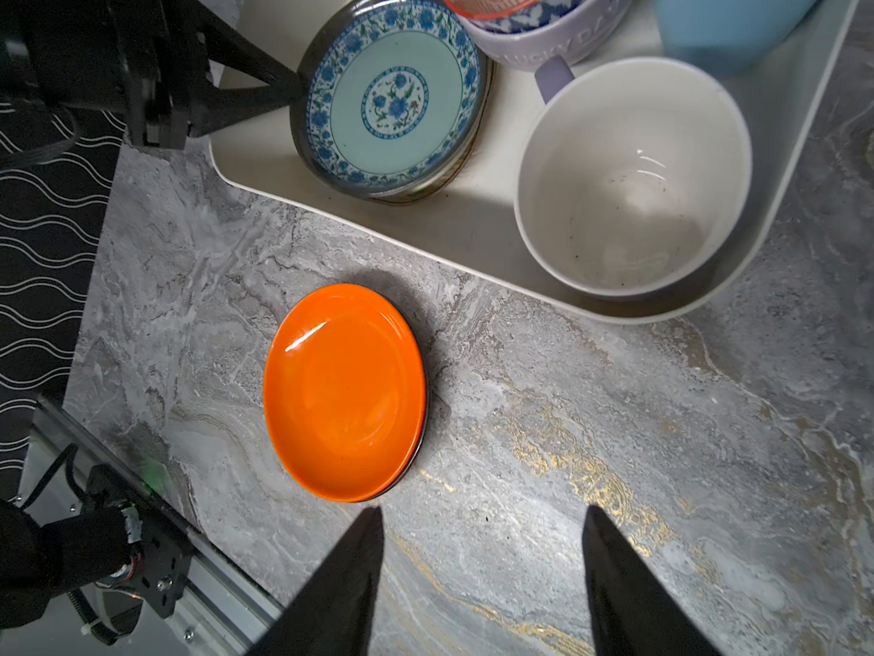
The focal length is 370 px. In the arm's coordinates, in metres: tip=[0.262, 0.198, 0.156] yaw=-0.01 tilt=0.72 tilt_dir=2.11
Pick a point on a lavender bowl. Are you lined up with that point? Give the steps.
Lavender bowl: at (577, 33)
Spot straight below the gripper: (575, 436)
Gap right in the picture: about 0.018 m
Gap up in the picture: about 0.203 m
Picture right, in the arm's axes = (cos(yaw), sin(yaw)) = (cos(-0.01), sin(-0.01)) = (1.000, -0.010)
Picture up, in the arm's axes = (-sin(yaw), cos(yaw)) = (0.010, 1.000)
Move = gap right * picture right + gap up * picture up = 0.018 * (1.000, -0.010) + 0.203 * (0.010, 1.000) = (0.020, 0.203) m
New position = tip + move = (0.262, 0.198) + (0.020, 0.203) = (0.282, 0.401) m
Length of the move = sqrt(0.020^2 + 0.203^2) = 0.204 m
Lined up (within 0.02 m)? 0.204 >= 0.02, so no
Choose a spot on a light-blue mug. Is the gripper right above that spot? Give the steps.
Light-blue mug: at (719, 35)
Spot straight below the gripper: (575, 436)
Gap right in the picture: about 0.081 m
Gap up in the picture: about 0.184 m
Picture right, in the arm's axes = (cos(yaw), sin(yaw)) = (cos(-0.01), sin(-0.01)) = (1.000, -0.010)
Picture up, in the arm's axes = (-sin(yaw), cos(yaw)) = (0.010, 1.000)
Move = gap right * picture right + gap up * picture up = 0.081 * (1.000, -0.010) + 0.184 * (0.010, 1.000) = (0.083, 0.183) m
New position = tip + move = (0.262, 0.198) + (0.083, 0.183) = (0.345, 0.381) m
Length of the move = sqrt(0.083^2 + 0.183^2) = 0.201 m
Lined up (within 0.02 m)? 0.201 >= 0.02, so no
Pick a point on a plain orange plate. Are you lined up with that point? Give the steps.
Plain orange plate: at (344, 381)
Spot straight below the gripper: (575, 436)
Gap right in the picture: about -0.182 m
Gap up in the picture: about 0.029 m
Picture right, in the arm's axes = (cos(yaw), sin(yaw)) = (cos(-0.01), sin(-0.01)) = (1.000, -0.010)
Picture up, in the arm's axes = (-sin(yaw), cos(yaw)) = (0.010, 1.000)
Move = gap right * picture right + gap up * picture up = -0.182 * (1.000, -0.010) + 0.029 * (0.010, 1.000) = (-0.182, 0.031) m
New position = tip + move = (0.262, 0.198) + (-0.182, 0.031) = (0.080, 0.229) m
Length of the move = sqrt((-0.182)^2 + 0.031^2) = 0.185 m
Lined up (within 0.02 m)? 0.185 >= 0.02, so no
